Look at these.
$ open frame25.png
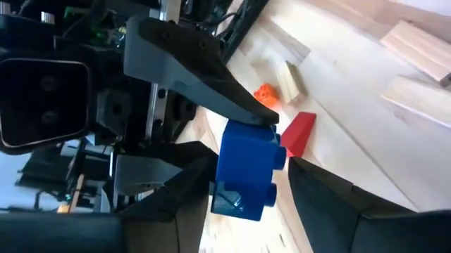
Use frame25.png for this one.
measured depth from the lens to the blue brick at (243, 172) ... 92mm
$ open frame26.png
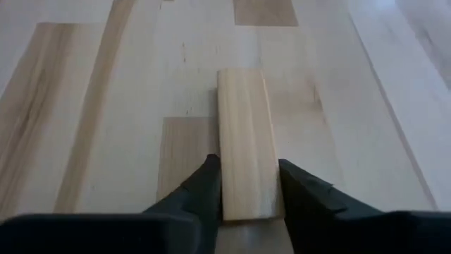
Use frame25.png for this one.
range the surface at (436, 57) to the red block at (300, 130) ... 143mm
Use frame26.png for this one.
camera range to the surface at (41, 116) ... 112mm
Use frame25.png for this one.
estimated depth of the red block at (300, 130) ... 286mm
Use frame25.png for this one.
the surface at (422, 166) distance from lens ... 186mm
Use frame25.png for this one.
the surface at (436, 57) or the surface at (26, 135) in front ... the surface at (26, 135)
